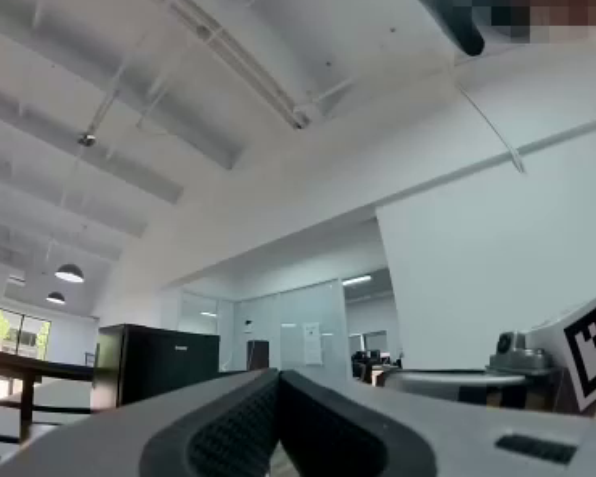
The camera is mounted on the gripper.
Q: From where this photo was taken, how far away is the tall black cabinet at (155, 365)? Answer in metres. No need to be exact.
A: 0.7 m
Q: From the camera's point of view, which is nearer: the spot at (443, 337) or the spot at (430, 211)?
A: the spot at (443, 337)
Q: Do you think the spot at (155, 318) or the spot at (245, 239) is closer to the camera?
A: the spot at (245, 239)
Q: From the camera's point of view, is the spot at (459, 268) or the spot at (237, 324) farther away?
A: the spot at (237, 324)
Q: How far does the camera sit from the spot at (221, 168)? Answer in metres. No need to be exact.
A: 3.4 m
